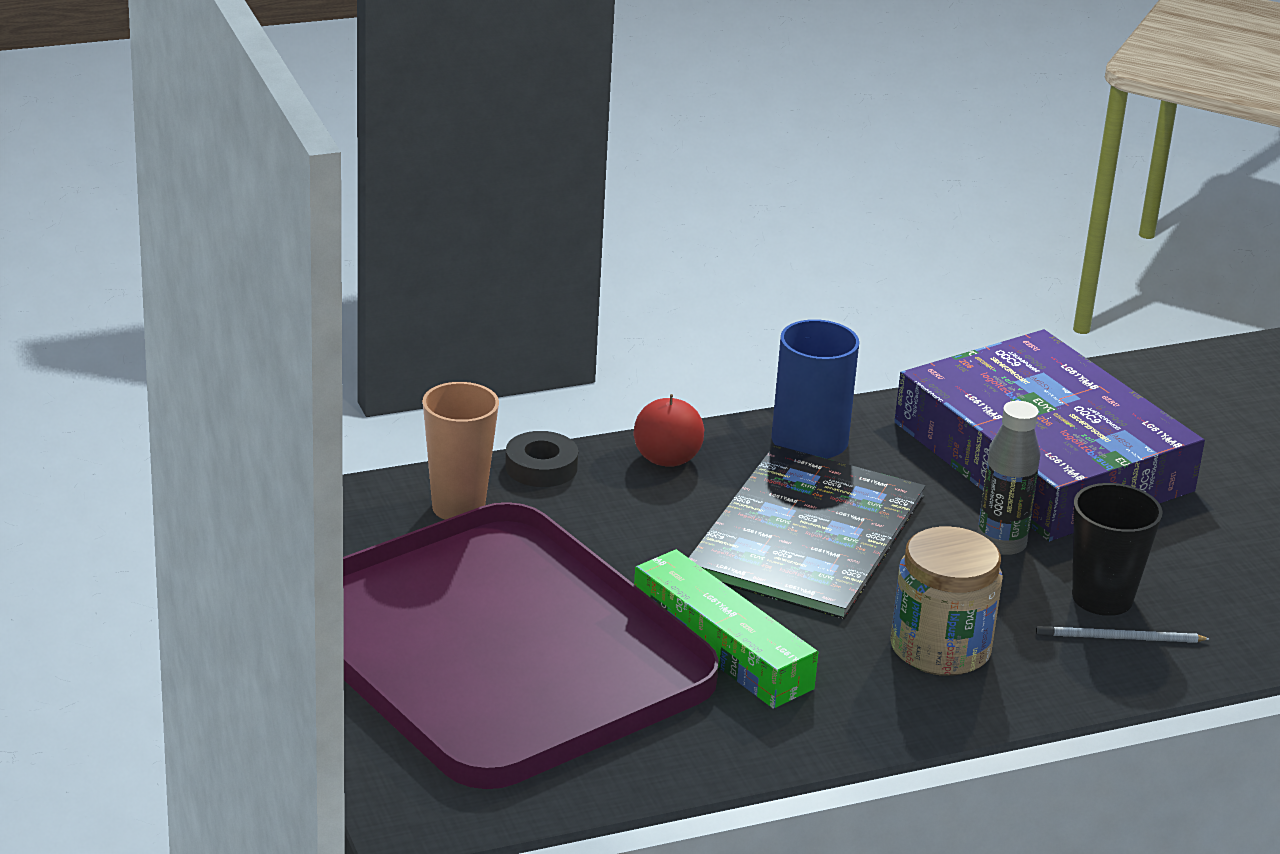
the box at [732, 629] distance from lens: 225 centimetres
lens-to-jar at [947, 601] distance: 223 centimetres
the tray at [511, 645] depth: 228 centimetres
the point at [1024, 517] range from camera: 242 centimetres
depth reading for the point at [431, 628]: 229 centimetres
